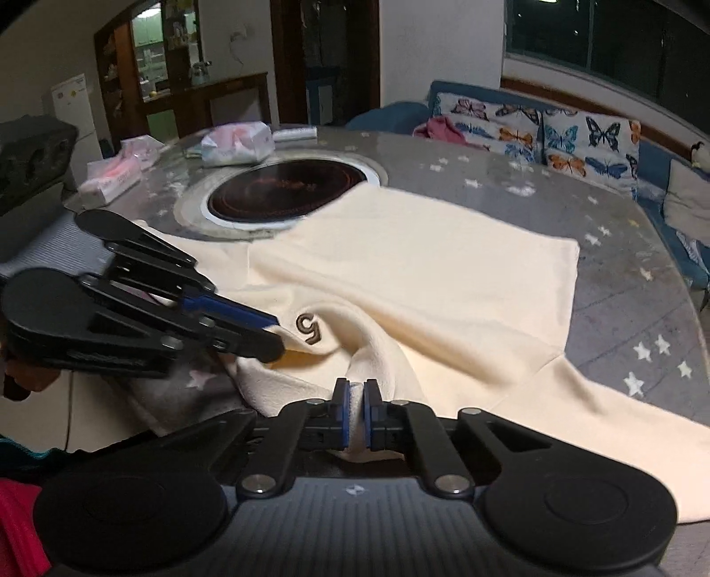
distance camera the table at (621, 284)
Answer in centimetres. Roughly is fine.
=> Approximately 27 cm.
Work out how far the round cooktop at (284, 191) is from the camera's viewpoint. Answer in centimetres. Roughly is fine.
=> Approximately 44 cm.
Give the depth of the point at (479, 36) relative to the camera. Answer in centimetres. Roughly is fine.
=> Approximately 134 cm.
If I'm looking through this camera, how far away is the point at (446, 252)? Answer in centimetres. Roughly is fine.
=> Approximately 30 cm.
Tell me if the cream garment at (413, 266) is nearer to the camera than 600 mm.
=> Yes.
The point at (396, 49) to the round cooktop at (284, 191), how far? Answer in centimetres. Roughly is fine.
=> Approximately 189 cm.
